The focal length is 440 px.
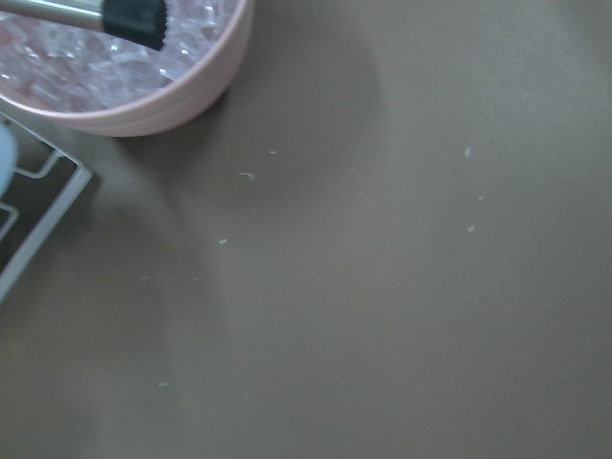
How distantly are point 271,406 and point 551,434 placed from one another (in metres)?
0.183

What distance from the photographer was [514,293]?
1.008 ft

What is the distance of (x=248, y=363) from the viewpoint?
31.2 cm

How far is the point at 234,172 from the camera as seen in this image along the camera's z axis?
1.139 ft

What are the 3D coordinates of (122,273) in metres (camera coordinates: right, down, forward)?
(-0.138, 0.032, 0.336)

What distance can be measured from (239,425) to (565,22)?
1.293 feet

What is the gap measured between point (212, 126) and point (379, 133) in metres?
0.133

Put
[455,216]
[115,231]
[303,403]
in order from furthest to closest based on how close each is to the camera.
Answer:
1. [115,231]
2. [455,216]
3. [303,403]

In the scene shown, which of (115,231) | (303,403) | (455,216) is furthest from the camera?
(115,231)

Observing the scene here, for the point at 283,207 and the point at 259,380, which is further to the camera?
the point at 283,207

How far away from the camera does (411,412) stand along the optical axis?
295mm

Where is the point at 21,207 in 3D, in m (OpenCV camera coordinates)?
(-0.222, -0.019, 0.346)

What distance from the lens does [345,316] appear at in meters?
0.314

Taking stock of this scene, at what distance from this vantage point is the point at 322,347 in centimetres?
31.0

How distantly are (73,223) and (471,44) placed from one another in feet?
1.137

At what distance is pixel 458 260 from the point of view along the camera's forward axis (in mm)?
316

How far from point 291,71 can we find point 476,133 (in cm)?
15.5

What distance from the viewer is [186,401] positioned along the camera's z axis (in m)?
0.310

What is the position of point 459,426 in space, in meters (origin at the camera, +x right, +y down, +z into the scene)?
(0.100, 0.127, 0.291)

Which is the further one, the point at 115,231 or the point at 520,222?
the point at 115,231

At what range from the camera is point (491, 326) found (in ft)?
0.996

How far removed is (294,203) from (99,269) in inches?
6.14
